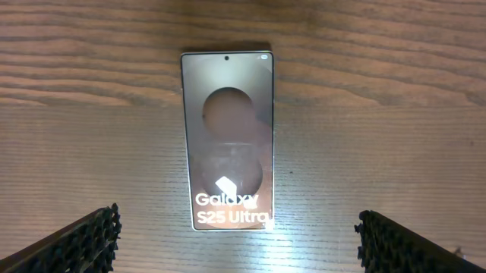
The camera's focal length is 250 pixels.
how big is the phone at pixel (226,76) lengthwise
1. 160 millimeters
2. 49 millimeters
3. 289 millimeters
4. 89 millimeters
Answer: 1
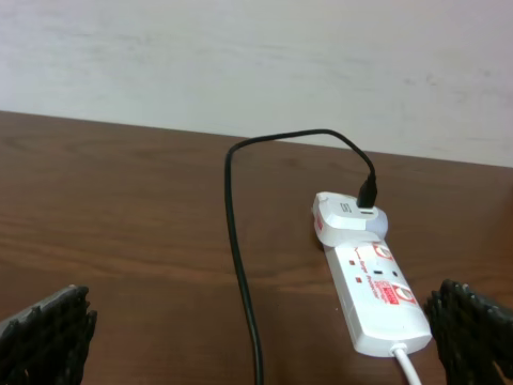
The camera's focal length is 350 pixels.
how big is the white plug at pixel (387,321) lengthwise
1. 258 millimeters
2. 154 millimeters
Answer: 2
